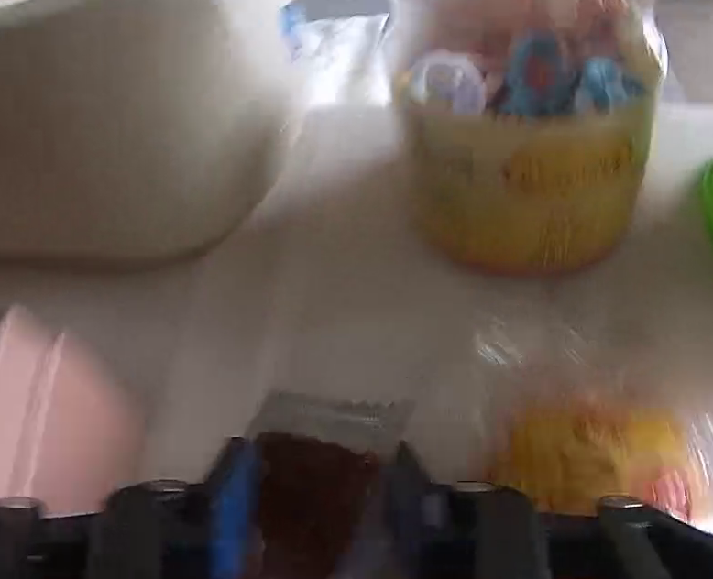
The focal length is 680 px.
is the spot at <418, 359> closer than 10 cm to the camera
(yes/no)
no
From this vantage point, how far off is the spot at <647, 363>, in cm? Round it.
18 cm
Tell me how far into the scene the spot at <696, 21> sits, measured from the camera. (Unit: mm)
1103 mm
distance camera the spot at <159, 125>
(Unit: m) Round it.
0.19 m
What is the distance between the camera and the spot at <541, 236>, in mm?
189 mm
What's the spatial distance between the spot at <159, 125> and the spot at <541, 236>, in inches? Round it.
4 in
